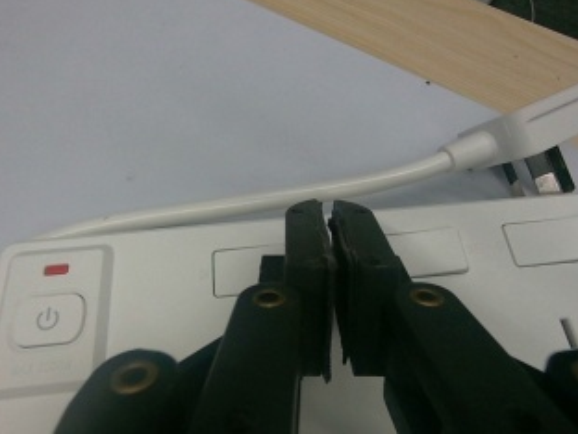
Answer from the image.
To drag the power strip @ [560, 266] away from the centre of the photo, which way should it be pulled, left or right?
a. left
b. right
b.
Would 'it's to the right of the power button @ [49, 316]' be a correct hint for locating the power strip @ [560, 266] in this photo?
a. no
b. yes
b.
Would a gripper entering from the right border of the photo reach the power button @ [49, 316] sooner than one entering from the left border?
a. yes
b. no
b.
